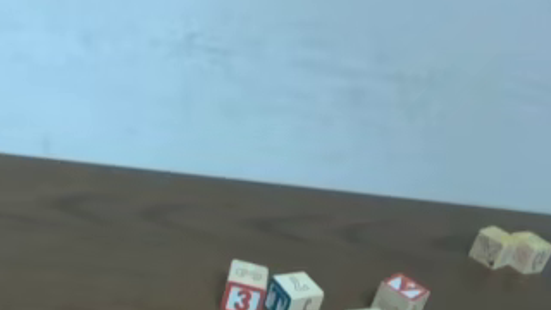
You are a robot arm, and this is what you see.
1. Quick one: depth of the point at (x=284, y=226)?
[A] 36.1 centimeters
[B] 15.1 centimeters
[C] 23.3 centimeters
[D] 55.7 centimeters
D
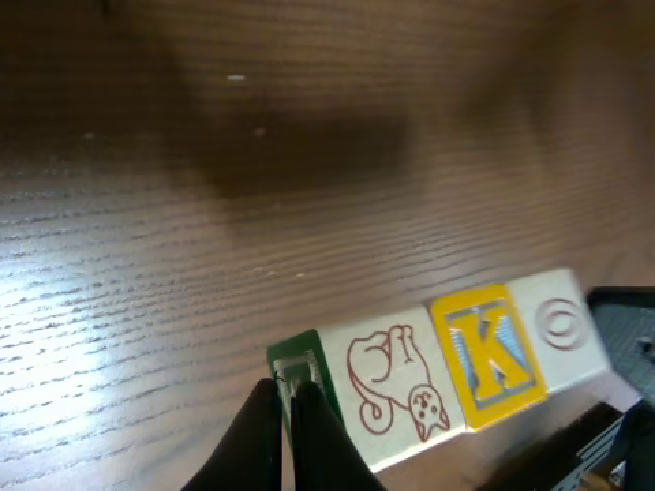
2. Quick one: depth of the point at (x=210, y=321)?
[A] 31.8 centimeters
[B] 15.0 centimeters
B
